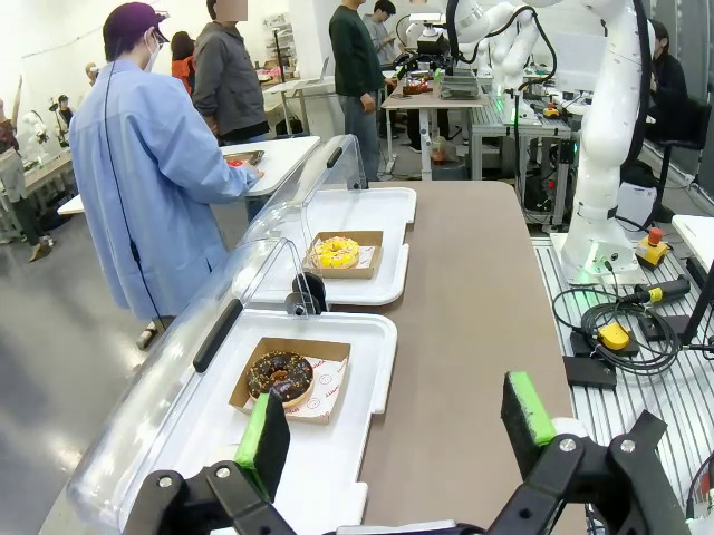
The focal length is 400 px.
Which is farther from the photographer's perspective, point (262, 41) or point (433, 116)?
point (262, 41)

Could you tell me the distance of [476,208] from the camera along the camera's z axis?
0.93 meters

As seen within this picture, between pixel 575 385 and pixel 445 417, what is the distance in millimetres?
331

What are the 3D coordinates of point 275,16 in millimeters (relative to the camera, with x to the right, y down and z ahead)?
(-867, -2749, 3669)

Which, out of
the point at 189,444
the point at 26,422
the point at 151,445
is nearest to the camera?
the point at 151,445

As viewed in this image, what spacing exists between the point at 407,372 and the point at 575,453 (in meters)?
0.48

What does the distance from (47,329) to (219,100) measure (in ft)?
6.43

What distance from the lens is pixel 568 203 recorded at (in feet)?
7.96

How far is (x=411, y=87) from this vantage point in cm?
238.2

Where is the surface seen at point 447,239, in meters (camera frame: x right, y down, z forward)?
(0.193, -0.070, 0.833)

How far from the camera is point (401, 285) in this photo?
67.8 cm

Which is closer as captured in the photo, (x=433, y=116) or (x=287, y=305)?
(x=287, y=305)

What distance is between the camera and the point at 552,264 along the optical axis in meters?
0.95

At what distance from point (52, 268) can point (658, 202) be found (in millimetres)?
4611

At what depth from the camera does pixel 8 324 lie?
2261 mm

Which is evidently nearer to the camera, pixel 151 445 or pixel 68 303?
pixel 151 445

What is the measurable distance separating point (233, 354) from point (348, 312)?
0.662ft

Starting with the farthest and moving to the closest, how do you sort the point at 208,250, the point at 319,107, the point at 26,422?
the point at 319,107, the point at 26,422, the point at 208,250

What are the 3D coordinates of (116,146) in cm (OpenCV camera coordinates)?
(-54.1, -28.5, 77.3)

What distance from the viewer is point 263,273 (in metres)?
0.48

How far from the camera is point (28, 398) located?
1.67m

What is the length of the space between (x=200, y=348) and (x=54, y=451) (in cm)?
184.2

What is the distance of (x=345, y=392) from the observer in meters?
0.53
